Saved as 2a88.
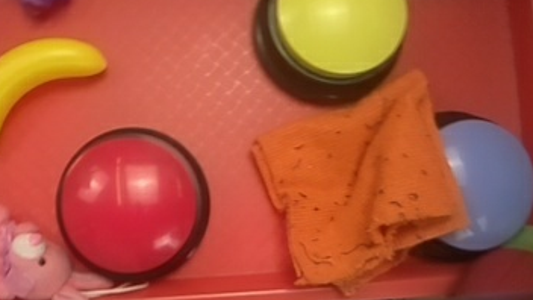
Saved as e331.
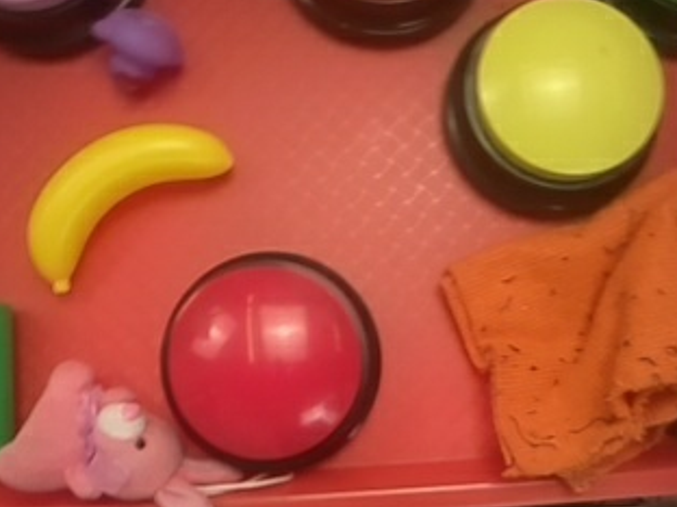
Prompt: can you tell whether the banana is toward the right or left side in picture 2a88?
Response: left

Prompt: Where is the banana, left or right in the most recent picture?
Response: left

